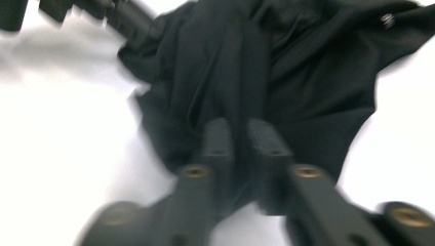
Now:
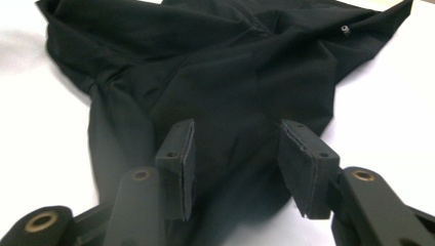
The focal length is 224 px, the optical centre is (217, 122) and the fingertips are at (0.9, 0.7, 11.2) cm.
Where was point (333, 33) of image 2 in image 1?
[374, 23]
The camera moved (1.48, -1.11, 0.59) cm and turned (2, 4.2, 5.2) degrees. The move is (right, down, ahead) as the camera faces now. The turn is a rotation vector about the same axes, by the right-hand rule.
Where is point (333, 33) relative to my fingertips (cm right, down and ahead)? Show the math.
Match in image 1: (374, 23)
Lens distortion: small
With the camera's turn undone = (374, 23) rotated by (-2, -4.2, -5.2) degrees = (340, 24)
Disparity in y = 24 - 33 = -9 px, too small to triangulate
Depth ≈ 21.3 cm
Right of the camera ≈ 11.2 cm
Down from the camera ≈ -8.6 cm
From the fingertips = (right, down, depth) - fingertips = (11.2, -8.6, 21.3) - (0.9, 0.7, 11.2) = (10.3, -9.3, 10.1) cm
Between the fingers? no
